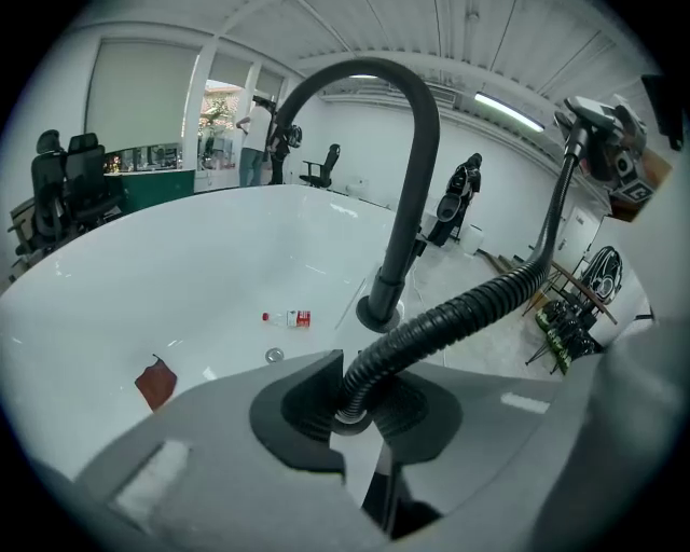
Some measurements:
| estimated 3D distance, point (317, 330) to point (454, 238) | 3.82 metres |
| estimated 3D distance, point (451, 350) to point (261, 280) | 1.17 metres |
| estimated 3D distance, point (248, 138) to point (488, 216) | 4.88 metres |
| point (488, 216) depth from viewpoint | 2.78 metres |
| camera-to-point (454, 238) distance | 3.28 metres |
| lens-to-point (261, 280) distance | 0.78 metres |
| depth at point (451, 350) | 0.84 metres |
